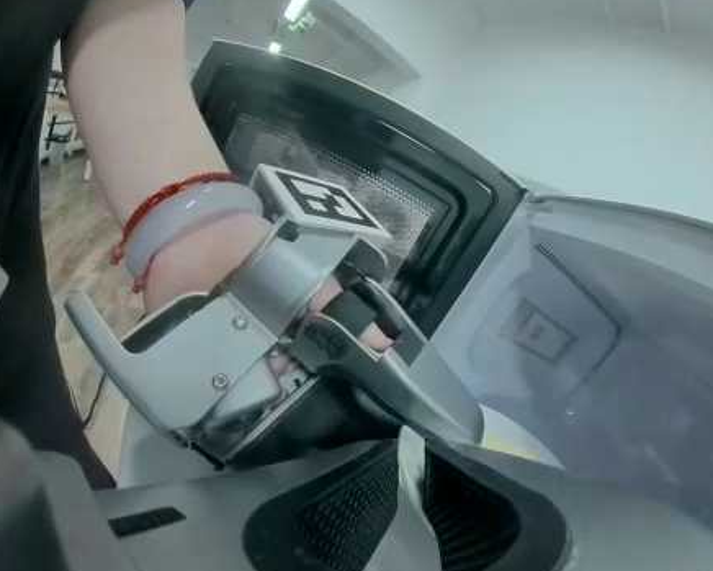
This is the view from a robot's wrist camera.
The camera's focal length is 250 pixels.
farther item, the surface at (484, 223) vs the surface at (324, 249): the surface at (484, 223)
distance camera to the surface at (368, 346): 11.6 cm
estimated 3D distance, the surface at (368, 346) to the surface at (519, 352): 25.2 cm
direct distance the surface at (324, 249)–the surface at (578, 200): 18.2 cm
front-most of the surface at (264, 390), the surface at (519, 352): the surface at (264, 390)
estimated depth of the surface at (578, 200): 13.5 cm
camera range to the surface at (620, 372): 20.6 cm
